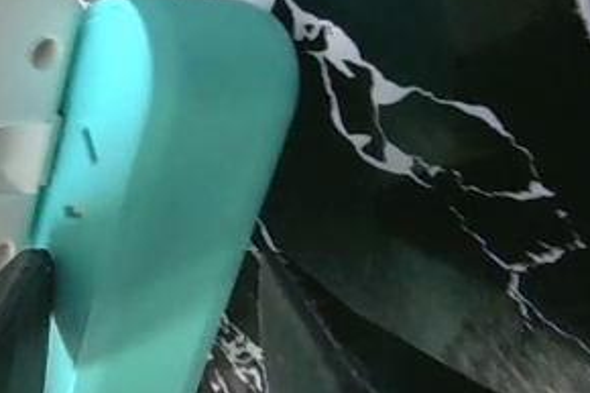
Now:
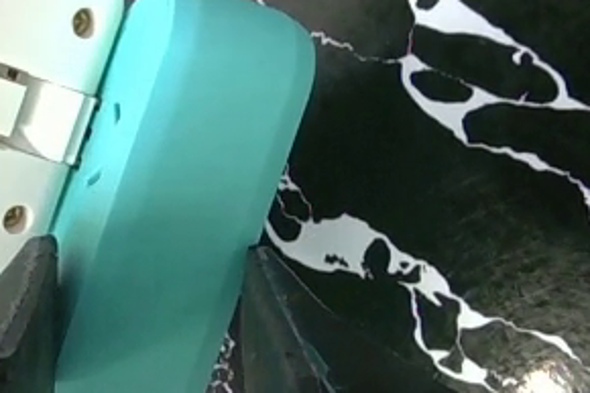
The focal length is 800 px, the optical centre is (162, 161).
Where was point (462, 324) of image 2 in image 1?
[379, 99]
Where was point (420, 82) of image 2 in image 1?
out of view
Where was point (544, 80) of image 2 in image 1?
out of view
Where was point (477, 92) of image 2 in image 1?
out of view
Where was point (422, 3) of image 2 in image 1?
out of view
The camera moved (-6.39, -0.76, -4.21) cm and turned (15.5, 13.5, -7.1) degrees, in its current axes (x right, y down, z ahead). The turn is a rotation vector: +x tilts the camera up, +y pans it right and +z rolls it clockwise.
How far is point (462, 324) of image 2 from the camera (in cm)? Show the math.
Same point in image 1: (379, 99)
Lens distortion: small
With the camera's turn undone = (379, 99) rotated by (-15.5, -13.5, 7.1) degrees = (179, 332)
Disparity in x = 179 - 462 = -283 px
Pixels from centre = 179 - 162 = 17 px
Depth = (focal length * move right - pixels from centre * move ahead) / disparity = (800 * (-6.39) - 17 * (-4.21)) / (-283) = (-5112 - (-71.57)) / (-283) = -5040.43 / (-283) = 17.8 cm
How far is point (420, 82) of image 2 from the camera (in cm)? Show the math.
Same point in image 1: out of view, so can't triangulate
Depth ~ 17.8 cm
